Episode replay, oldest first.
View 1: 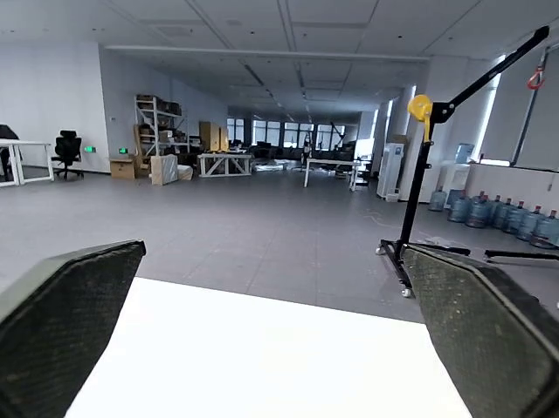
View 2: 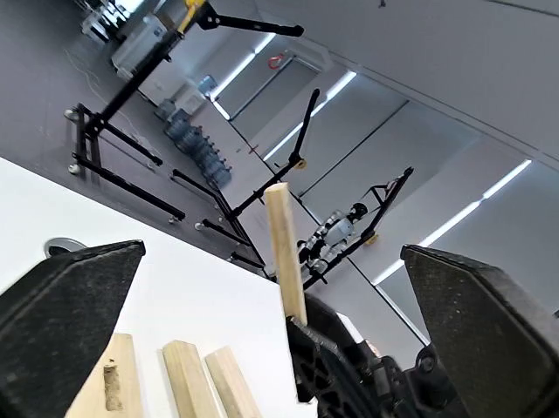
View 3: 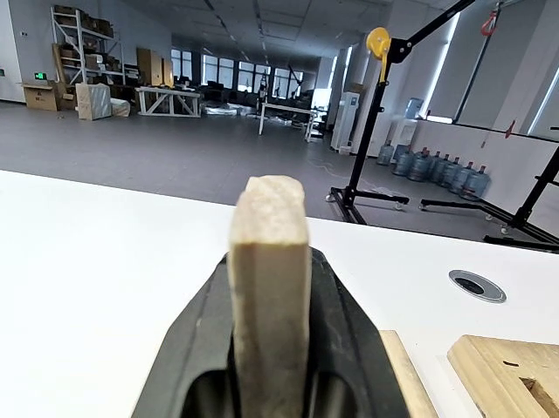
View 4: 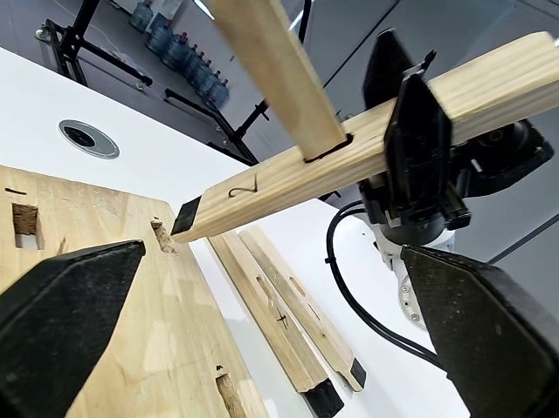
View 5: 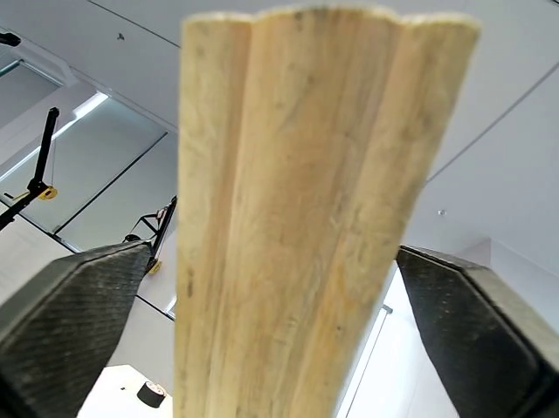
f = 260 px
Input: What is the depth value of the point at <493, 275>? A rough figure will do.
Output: Approximately 7 centimetres.
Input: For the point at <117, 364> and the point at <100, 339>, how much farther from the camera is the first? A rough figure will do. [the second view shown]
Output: About 16 centimetres further away.
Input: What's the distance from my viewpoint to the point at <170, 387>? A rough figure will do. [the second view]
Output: Approximately 28 centimetres.
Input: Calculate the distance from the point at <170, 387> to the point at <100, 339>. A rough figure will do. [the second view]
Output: Best guess: 26 centimetres.
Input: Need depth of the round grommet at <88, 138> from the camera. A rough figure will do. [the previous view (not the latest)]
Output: Its depth is about 30 centimetres.
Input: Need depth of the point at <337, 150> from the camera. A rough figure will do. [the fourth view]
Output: Around 15 centimetres.
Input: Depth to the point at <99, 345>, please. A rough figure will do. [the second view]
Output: Close to 7 centimetres.
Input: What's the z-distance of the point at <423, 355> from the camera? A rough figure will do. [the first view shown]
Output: Depth: 37 centimetres.
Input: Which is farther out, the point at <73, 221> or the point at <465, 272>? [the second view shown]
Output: The point at <73, 221> is farther.
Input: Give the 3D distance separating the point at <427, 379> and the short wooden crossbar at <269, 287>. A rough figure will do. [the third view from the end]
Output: 19 centimetres
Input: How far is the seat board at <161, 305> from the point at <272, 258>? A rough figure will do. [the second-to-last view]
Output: ~19 centimetres
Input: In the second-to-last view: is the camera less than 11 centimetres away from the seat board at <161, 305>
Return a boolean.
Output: false
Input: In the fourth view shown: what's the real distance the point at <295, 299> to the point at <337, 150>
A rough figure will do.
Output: Roughly 22 centimetres.
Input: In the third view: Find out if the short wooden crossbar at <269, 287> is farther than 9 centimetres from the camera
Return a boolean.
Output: false
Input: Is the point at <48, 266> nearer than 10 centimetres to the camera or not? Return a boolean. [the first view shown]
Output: true
